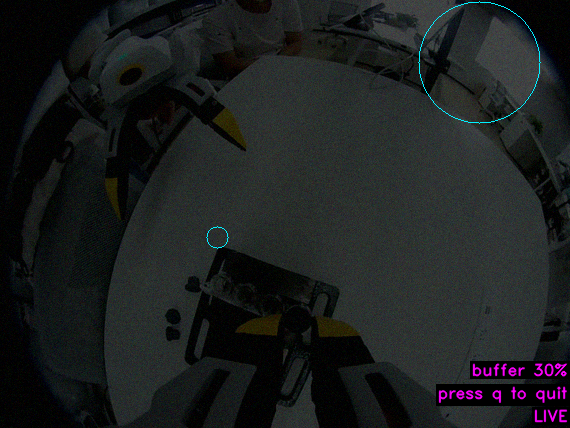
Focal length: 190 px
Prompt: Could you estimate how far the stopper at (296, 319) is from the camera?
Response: 11.4 cm

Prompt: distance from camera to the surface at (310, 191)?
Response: 22.4 cm

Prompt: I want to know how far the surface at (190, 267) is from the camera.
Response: 19.5 cm

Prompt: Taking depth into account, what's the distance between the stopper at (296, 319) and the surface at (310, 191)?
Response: 15.2 cm

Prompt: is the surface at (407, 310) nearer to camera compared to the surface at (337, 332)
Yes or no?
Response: no

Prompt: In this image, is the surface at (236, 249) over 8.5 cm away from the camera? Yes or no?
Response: yes

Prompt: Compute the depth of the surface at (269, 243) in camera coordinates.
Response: 20.4 cm

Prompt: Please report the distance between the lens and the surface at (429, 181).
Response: 23.1 cm

